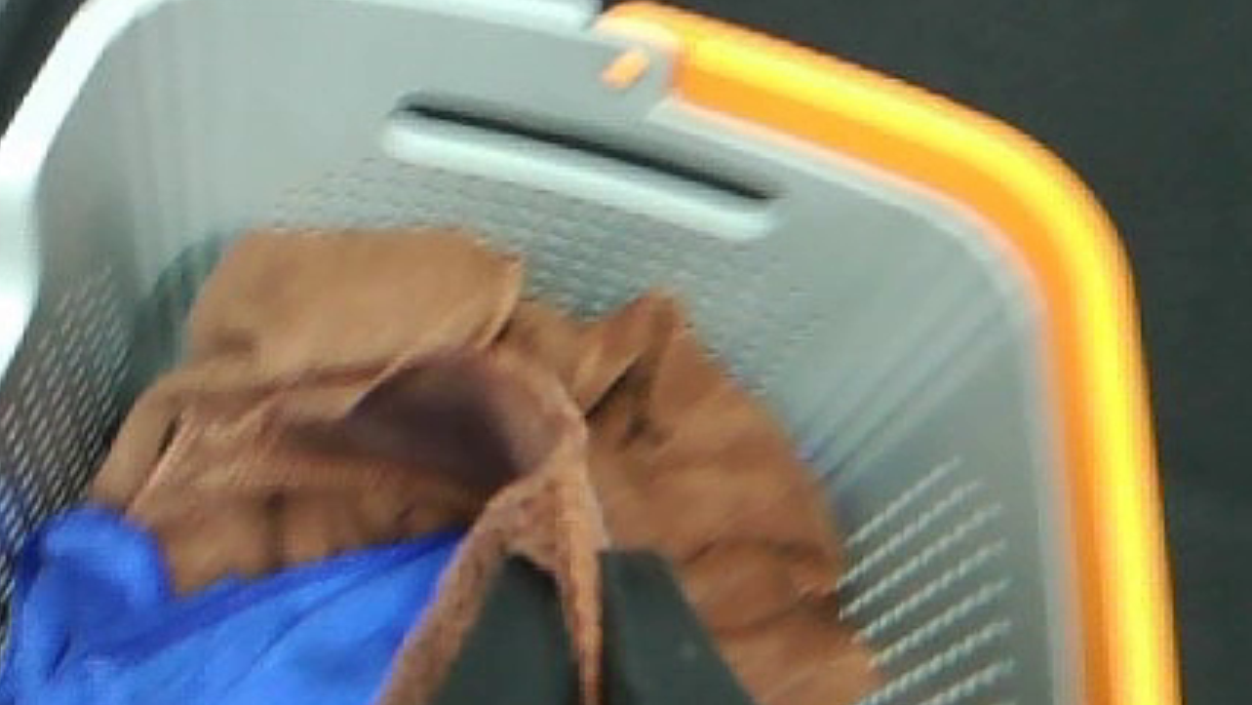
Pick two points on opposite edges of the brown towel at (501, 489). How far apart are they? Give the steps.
True span ≈ 21.0 cm
Edge pixels: (113, 505), (811, 477)
Span in the image = √((811 - 113)² + (505 - 477)²) = 699 px
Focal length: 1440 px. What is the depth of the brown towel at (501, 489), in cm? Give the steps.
Distance from the camera = focal length · true span / span in the image = 1440 · 21.0 / 699 = 43.3 cm
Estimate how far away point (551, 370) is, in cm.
44.2
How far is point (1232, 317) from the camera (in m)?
0.60
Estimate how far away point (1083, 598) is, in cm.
33.0
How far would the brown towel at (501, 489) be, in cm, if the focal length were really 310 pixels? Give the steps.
Distance from the camera = focal length · true span / span in the image = 310 · 21.0 / 699 = 9.3 cm
